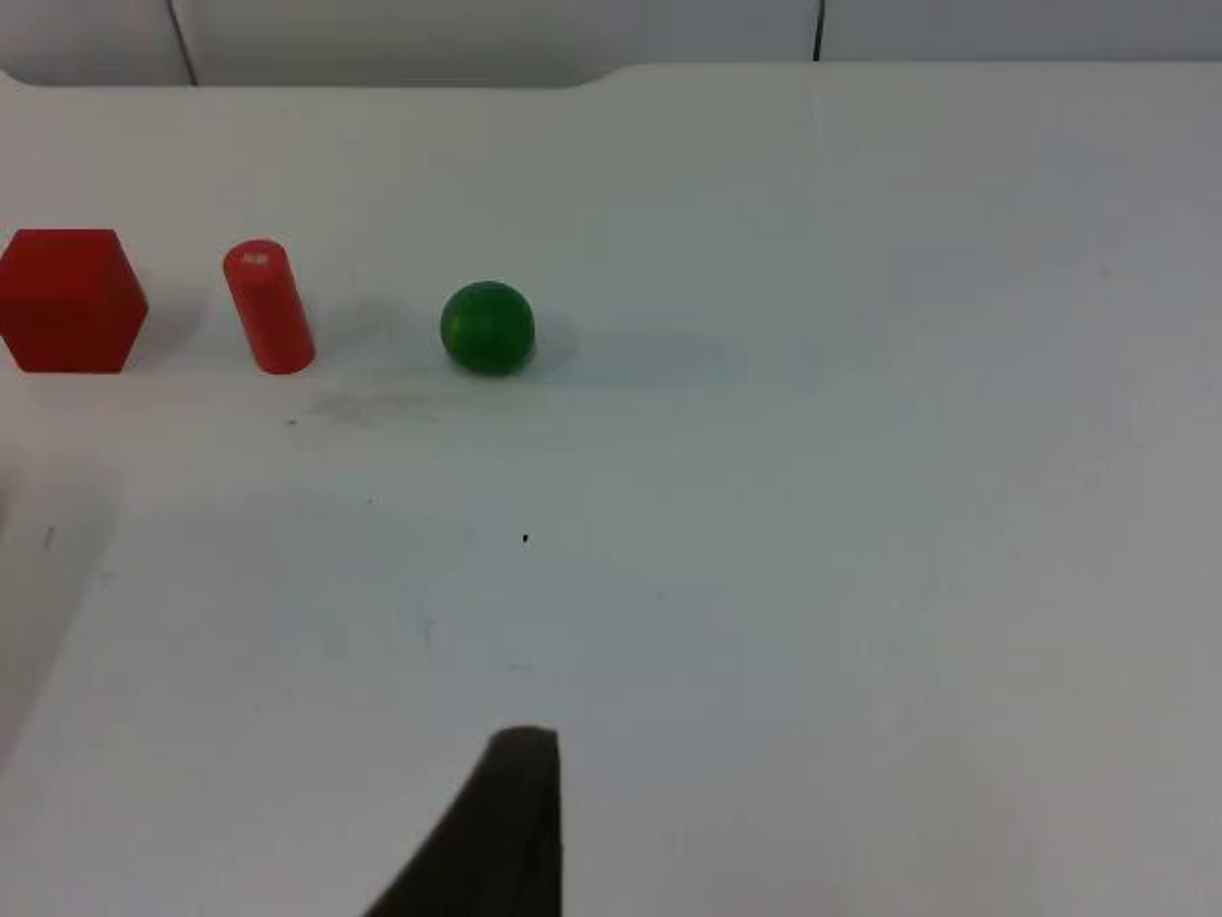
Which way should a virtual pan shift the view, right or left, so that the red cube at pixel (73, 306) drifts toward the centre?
left
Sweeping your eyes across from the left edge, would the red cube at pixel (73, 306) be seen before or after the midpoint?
before
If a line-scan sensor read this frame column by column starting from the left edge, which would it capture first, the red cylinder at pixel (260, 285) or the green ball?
the red cylinder
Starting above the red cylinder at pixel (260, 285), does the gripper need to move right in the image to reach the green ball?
yes
